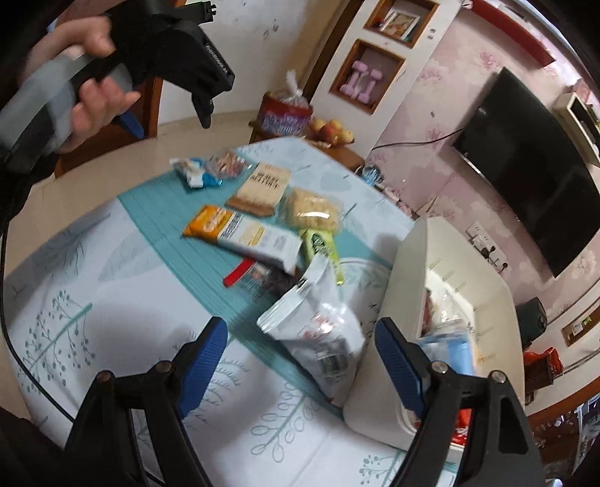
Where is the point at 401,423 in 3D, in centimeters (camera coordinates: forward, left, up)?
(10.5, -6.2, -10.3)

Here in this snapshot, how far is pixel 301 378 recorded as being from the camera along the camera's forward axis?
7.20 inches

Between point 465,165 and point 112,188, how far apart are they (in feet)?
6.652

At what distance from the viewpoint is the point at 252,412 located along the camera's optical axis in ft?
0.492

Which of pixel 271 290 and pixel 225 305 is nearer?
pixel 225 305

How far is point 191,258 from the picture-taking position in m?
0.215

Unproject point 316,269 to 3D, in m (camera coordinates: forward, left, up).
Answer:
(0.194, -0.013, -0.009)

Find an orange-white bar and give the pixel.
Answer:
(240,232)

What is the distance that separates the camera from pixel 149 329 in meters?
0.157

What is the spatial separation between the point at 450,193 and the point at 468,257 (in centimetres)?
100.2

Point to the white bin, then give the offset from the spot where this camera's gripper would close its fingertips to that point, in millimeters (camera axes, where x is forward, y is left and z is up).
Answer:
[404, 293], offset (86, -104, 0)

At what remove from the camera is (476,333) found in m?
0.312

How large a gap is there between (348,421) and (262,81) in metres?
2.652

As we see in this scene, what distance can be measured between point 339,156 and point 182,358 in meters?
1.086

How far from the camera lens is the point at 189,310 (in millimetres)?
183

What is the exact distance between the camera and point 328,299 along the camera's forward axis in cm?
16.9

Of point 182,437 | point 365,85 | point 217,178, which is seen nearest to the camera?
point 182,437

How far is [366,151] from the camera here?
3.755ft

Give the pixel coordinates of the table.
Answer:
(93, 300)

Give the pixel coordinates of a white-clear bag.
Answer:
[318, 329]

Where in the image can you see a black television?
[525, 161]

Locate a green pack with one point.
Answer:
[323,247]

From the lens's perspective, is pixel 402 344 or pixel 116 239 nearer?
pixel 402 344
